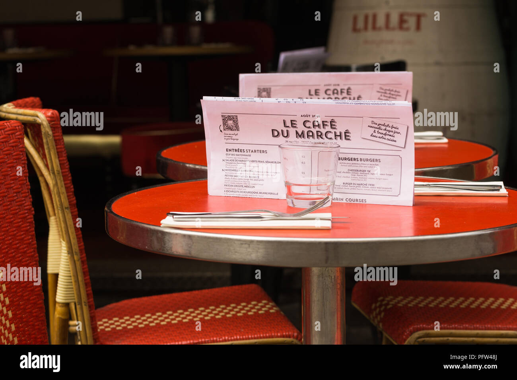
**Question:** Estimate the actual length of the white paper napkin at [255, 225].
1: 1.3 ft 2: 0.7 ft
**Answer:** 2

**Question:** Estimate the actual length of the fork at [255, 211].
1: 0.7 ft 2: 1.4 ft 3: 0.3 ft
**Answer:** 1

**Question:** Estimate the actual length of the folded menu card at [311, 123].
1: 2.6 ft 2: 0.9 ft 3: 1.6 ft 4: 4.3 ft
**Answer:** 2

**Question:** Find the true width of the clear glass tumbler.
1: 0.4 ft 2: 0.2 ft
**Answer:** 2

